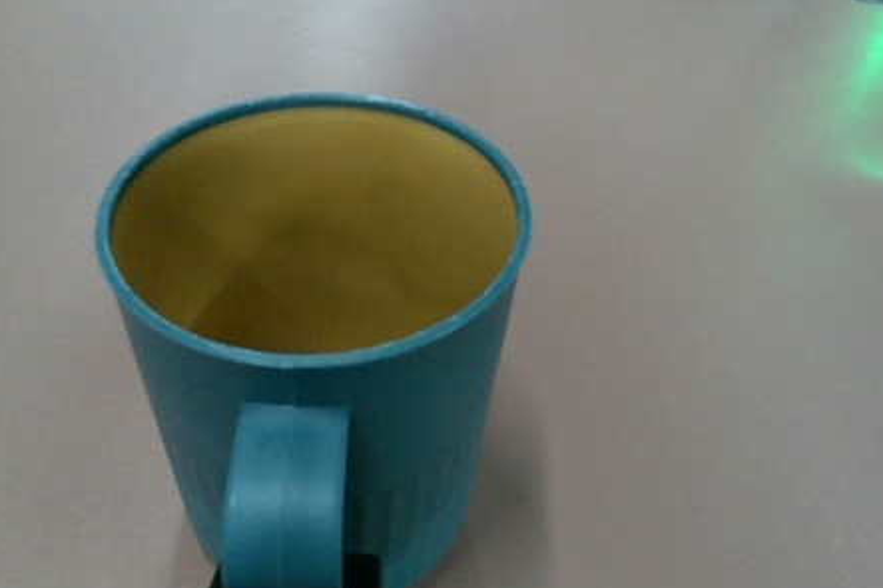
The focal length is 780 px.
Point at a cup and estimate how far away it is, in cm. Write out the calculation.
Pixel: (311, 254)
Endpoints: (268, 98), (429, 568)
Span in pixels = √((429 - 268)² + (568 - 98)²) = 497 px
Real span ≈ 11.5 cm
Depth = focal length · real span / span in pixels = 780 · 11.5 / 497 = 18.0 cm
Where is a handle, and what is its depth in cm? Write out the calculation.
Pixel: (286, 487)
Endpoints: (221, 555), (341, 558)
Span in pixels = √((341 - 221)² + (558 - 555)²) = 120 px
Real span ≈ 1.8 cm
Depth = focal length · real span / span in pixels = 780 · 1.8 / 120 = 11.7 cm
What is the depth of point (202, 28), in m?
0.43
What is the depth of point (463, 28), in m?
0.48
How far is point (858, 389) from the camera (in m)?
0.27
